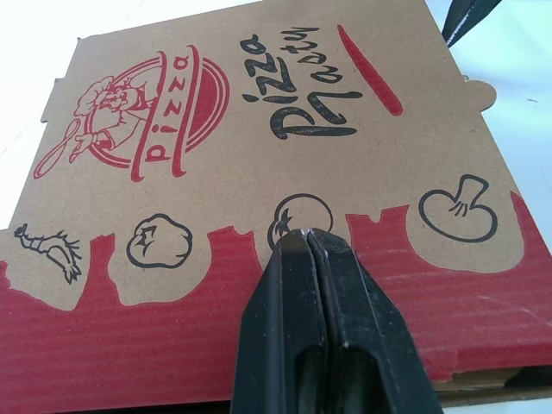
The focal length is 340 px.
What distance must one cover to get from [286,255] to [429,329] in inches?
1.60

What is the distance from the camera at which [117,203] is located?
0.12m

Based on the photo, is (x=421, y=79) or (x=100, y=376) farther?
(x=421, y=79)

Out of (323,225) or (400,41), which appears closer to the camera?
(323,225)

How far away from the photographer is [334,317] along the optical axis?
0.203ft

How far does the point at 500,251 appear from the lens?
0.09 metres

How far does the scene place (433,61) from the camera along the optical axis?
133 millimetres

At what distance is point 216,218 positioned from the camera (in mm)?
112

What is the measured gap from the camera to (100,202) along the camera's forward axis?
0.12m

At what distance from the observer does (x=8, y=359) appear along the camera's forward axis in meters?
0.10

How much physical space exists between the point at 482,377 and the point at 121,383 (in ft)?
0.30

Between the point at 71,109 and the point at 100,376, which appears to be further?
the point at 71,109

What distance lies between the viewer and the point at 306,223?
0.341 feet

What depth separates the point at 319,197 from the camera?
0.11 meters

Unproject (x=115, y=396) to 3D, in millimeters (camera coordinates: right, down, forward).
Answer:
(-43, 50, 87)

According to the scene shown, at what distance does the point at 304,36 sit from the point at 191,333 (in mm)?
135

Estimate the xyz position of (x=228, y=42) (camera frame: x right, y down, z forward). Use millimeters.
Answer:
(-25, -80, 166)

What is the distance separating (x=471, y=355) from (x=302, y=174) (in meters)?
0.07

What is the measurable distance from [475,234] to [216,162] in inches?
3.44

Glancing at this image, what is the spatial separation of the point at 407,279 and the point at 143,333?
7.5 cm

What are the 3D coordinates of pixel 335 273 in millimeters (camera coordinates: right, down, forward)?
(12, 15, 73)
